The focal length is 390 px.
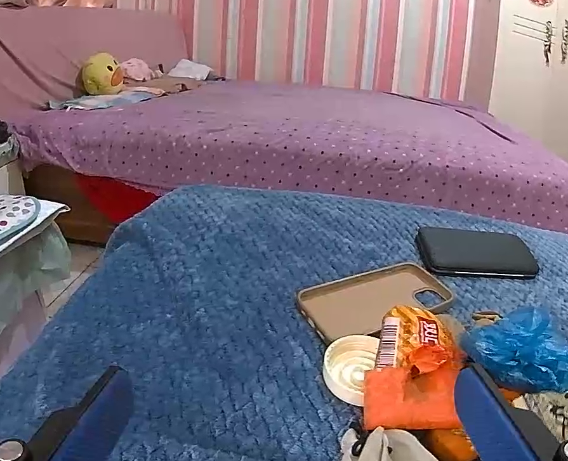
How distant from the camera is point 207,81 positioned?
2.559 metres

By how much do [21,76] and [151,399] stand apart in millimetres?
1638

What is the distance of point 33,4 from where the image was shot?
1.308 meters

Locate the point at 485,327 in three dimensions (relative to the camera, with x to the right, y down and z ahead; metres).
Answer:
(0.137, 0.064, 0.235)

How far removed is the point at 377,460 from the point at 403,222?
35.1cm

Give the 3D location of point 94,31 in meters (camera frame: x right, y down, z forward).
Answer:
(-1.007, -1.084, 1.732)

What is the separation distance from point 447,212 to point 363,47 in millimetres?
2533

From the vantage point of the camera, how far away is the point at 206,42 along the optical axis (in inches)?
110.25

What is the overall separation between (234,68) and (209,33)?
0.362 meters

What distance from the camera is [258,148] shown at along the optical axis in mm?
1068

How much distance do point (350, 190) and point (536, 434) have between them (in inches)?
40.28

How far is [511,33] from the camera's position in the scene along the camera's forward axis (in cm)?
186.8

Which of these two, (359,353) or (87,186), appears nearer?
(359,353)

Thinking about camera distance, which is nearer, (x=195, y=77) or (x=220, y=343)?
(x=220, y=343)

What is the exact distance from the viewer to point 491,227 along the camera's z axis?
1.615 ft

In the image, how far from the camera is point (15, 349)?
23.48 inches

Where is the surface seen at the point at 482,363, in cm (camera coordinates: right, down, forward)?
(13.3, 8.6, 22.7)

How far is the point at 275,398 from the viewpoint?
251mm

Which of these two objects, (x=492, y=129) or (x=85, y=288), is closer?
(x=85, y=288)

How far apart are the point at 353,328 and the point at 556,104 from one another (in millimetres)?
2515

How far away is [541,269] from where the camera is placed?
0.423 m

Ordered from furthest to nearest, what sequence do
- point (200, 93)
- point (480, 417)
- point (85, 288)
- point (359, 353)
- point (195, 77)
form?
point (195, 77)
point (200, 93)
point (85, 288)
point (359, 353)
point (480, 417)

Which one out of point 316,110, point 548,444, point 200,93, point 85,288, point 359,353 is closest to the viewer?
point 548,444
